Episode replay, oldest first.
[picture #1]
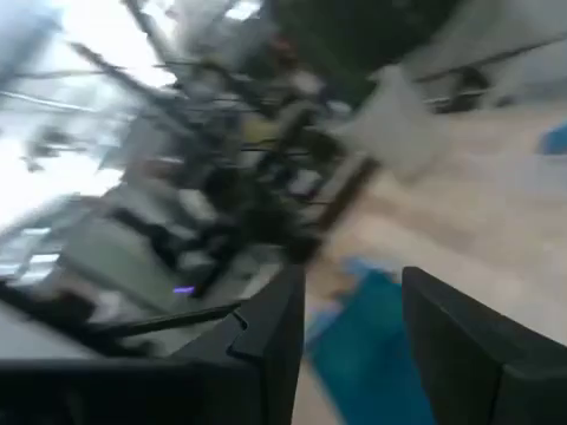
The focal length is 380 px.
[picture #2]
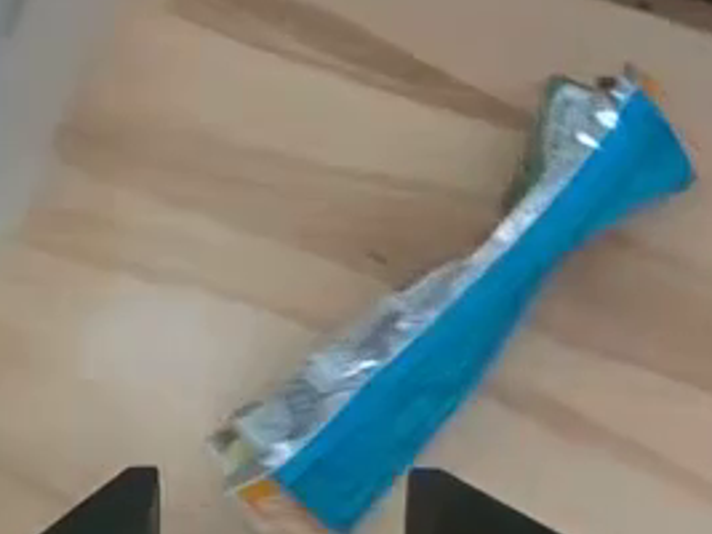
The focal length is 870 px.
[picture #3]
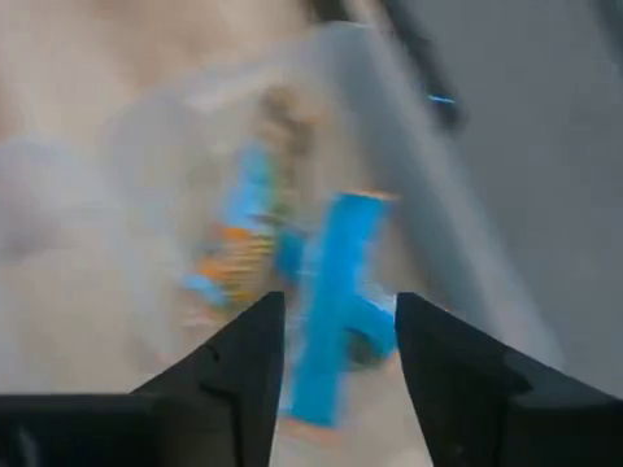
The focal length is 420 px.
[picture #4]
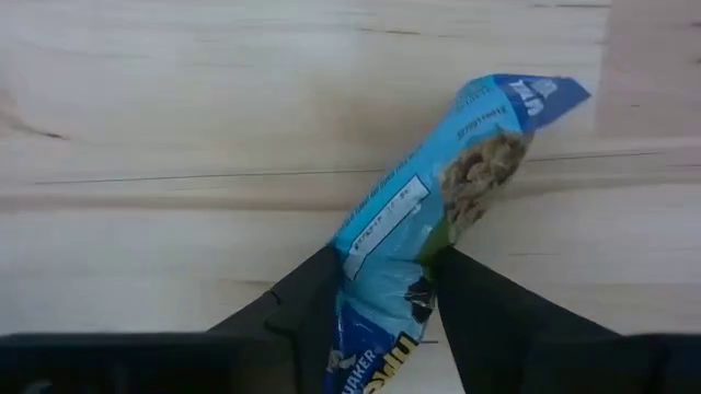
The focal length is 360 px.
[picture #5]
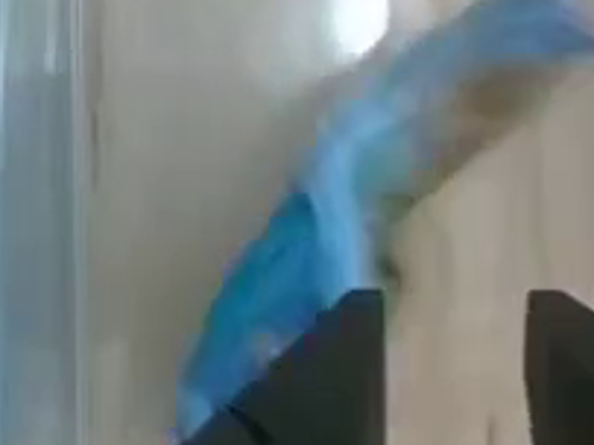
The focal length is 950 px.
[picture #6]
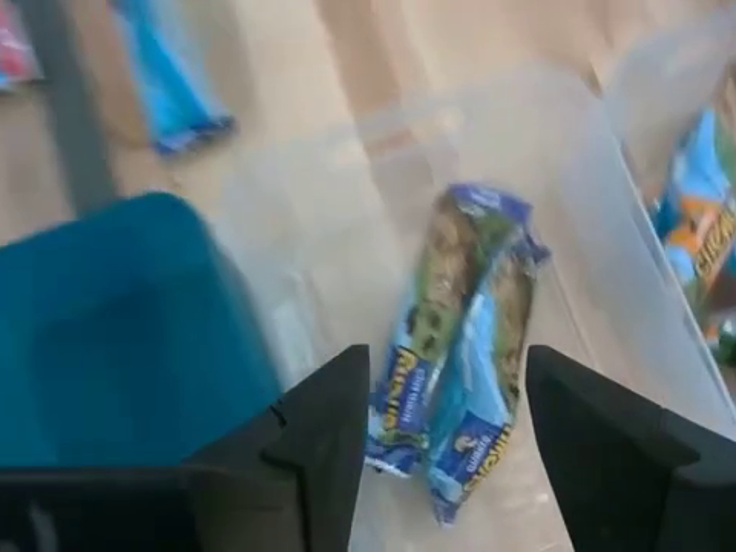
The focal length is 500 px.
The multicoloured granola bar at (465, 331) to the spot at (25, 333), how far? Around 0.21m
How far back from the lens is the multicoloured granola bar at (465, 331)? Around 0.21m
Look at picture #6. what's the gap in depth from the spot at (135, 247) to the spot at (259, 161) Around 0.04m
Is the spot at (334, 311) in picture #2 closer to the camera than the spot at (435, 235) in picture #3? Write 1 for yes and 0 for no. 1
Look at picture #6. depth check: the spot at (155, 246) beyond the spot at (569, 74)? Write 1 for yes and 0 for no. 0
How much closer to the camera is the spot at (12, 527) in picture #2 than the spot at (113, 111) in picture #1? 2.79m
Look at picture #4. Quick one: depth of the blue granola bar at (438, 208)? Around 0.08m
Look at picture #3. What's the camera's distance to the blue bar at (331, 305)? Around 0.21m
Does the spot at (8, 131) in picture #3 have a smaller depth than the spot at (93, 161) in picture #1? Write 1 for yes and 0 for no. 1
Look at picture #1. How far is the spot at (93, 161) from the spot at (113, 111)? Around 0.43m
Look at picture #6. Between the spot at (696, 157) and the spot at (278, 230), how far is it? Around 0.20m
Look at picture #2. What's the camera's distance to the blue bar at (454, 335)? Around 0.20m
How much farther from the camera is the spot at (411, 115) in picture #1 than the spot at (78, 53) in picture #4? 0.46m
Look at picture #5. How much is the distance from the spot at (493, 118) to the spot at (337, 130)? Around 0.04m
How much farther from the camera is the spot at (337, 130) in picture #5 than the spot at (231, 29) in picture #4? 0.11m
